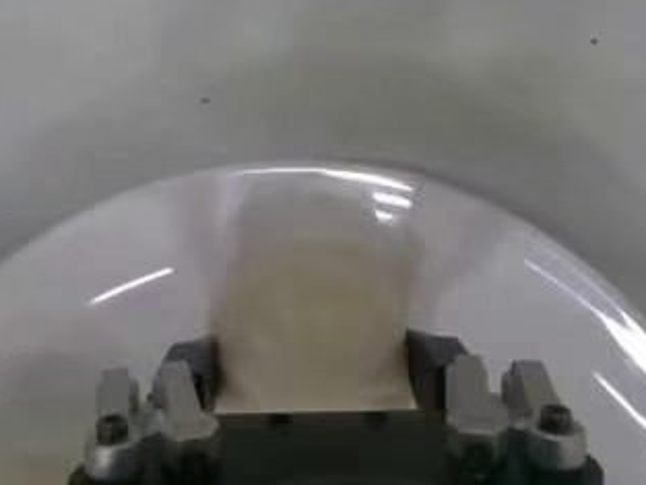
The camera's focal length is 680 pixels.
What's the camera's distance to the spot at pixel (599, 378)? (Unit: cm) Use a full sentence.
Looking through the camera, the spot at pixel (599, 378) is about 24.4cm away.

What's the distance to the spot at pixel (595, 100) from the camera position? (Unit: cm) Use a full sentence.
Relative to the camera, the spot at pixel (595, 100) sits at a depth of 26.6cm.

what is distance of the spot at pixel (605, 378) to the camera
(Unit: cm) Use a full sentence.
In camera coordinates, the spot at pixel (605, 378) has a depth of 24.3cm.

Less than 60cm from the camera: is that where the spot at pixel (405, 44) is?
yep

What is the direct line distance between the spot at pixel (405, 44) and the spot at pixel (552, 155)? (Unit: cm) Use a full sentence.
Between the spot at pixel (405, 44) and the spot at pixel (552, 155), the distance is 7.1cm.

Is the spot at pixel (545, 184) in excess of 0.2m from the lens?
yep

